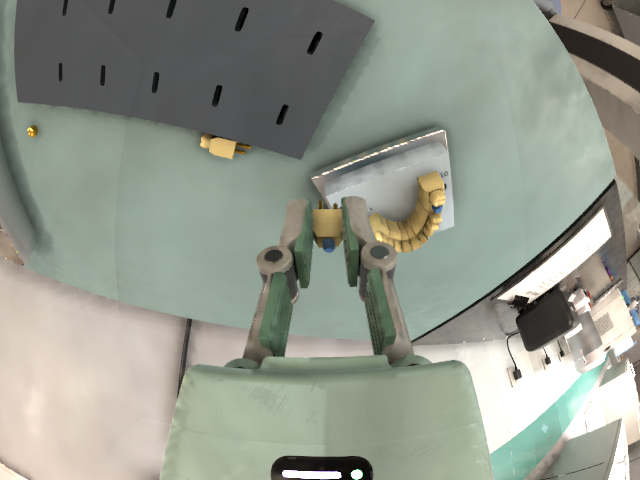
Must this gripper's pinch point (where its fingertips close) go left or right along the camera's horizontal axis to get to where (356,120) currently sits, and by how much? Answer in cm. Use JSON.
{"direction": "right", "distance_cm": 2.3}

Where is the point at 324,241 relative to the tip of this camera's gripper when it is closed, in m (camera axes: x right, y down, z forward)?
(-0.001, 0.005, 0.008)

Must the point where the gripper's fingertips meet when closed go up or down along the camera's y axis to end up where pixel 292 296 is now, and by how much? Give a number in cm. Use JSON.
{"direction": "down", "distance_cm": 2.9}

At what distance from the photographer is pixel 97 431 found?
0.23 meters

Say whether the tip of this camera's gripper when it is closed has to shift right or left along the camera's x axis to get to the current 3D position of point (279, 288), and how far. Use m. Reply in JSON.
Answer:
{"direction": "left", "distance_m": 0.018}

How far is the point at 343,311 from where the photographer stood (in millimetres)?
425

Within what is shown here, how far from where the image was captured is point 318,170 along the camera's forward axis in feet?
0.68

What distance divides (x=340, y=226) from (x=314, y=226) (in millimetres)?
15

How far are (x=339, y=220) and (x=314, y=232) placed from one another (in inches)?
0.64

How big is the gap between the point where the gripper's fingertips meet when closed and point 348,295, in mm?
264

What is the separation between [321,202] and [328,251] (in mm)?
34

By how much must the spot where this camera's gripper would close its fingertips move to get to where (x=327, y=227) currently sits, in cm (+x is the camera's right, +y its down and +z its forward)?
(0.0, -0.2, 0.9)

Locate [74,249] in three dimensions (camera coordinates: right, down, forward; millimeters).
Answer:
(-354, 14, 258)

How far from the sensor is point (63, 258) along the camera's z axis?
271 mm

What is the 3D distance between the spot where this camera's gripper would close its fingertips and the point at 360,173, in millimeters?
81

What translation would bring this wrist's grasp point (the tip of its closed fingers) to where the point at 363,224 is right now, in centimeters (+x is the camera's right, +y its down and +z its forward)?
(1.6, -0.3, -1.8)

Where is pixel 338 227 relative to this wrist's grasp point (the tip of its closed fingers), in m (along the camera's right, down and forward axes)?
(0.006, -0.002, 0.009)

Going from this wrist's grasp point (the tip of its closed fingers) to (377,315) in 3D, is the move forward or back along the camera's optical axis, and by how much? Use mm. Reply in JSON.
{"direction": "back", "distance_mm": 54}

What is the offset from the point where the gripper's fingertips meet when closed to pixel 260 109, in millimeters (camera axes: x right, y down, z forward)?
(-42, -80, 15)

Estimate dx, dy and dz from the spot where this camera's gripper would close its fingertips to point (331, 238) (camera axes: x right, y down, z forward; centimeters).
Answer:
(0.2, 0.4, 0.7)
